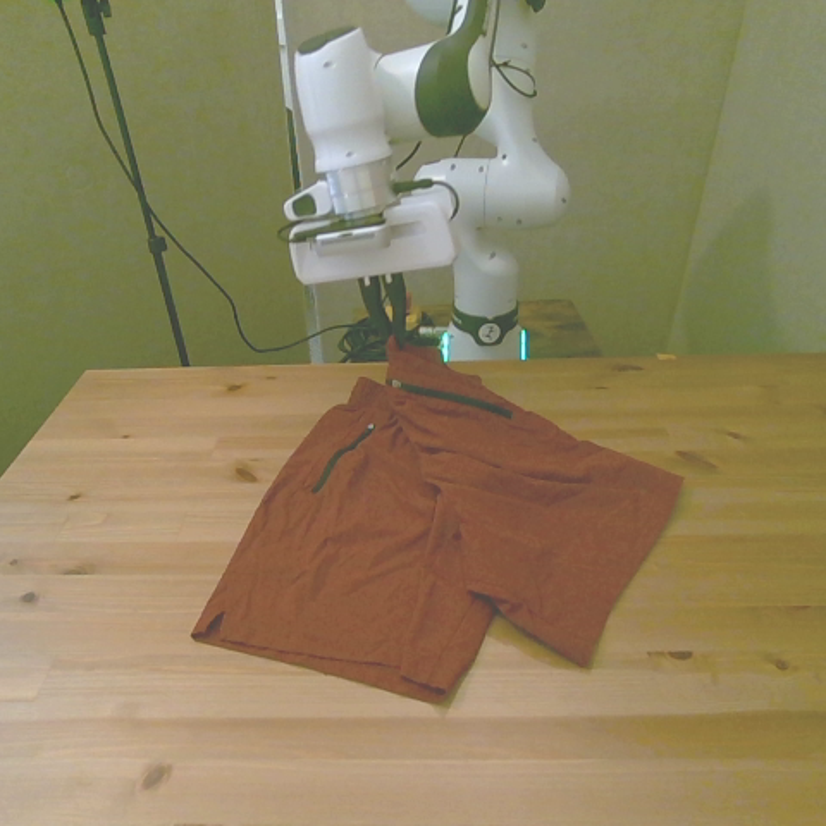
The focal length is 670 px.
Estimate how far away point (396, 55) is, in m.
0.72
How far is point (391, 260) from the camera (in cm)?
76.7
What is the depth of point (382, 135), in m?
0.71
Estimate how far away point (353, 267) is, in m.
0.79
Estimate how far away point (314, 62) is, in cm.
66.3
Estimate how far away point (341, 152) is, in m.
0.70
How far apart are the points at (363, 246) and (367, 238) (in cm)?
1.0
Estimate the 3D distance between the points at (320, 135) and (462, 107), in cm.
15.1
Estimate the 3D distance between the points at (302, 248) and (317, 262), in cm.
2.4
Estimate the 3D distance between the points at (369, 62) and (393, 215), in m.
0.15
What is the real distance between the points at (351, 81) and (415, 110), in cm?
8.5
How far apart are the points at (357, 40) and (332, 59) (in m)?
0.03
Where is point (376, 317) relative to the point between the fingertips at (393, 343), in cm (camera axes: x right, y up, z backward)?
-2.1, 2.9, 2.3
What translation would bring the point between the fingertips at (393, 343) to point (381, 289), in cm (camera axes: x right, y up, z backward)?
-1.5, 5.9, 4.4
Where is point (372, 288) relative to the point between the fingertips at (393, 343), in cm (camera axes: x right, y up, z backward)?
-2.5, 6.1, 4.2
